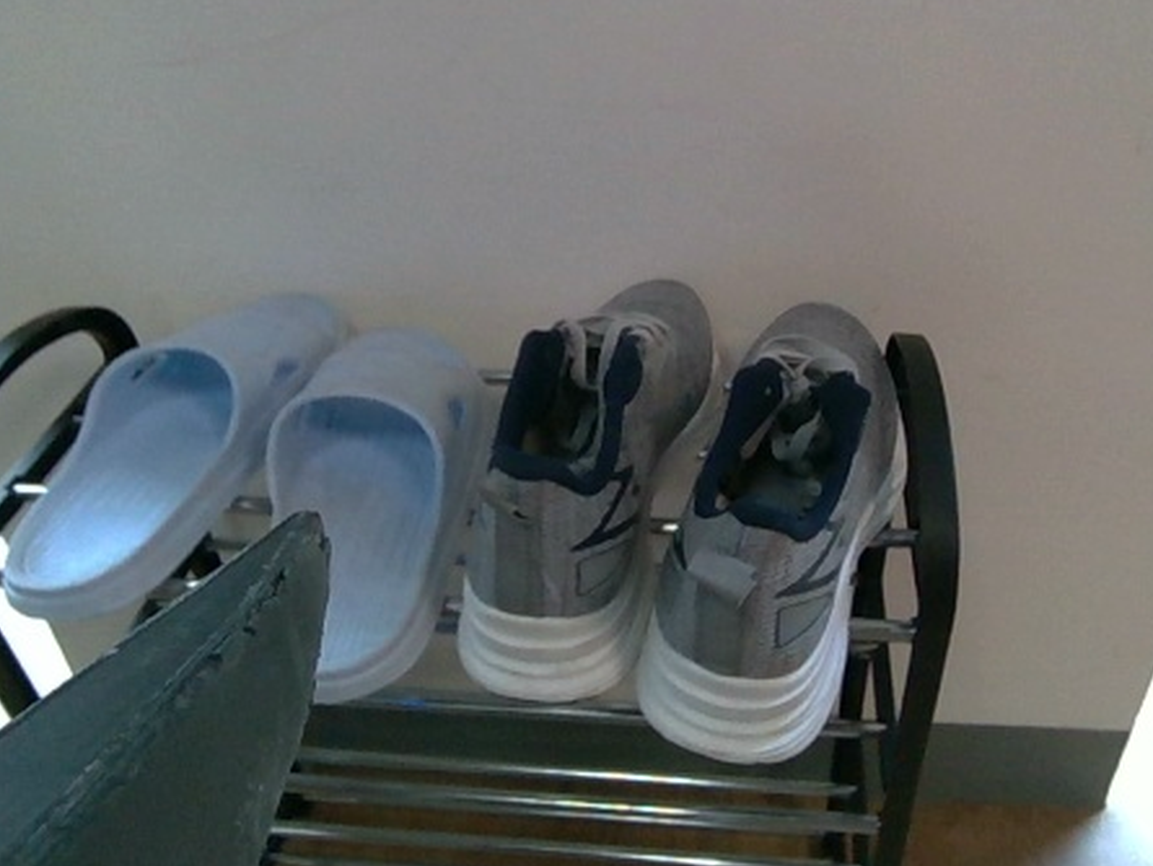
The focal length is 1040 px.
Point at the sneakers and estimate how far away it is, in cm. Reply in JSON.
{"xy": [584, 491], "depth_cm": 41.9}
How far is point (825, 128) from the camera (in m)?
0.568
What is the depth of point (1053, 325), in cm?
62.0
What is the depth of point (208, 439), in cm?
52.9
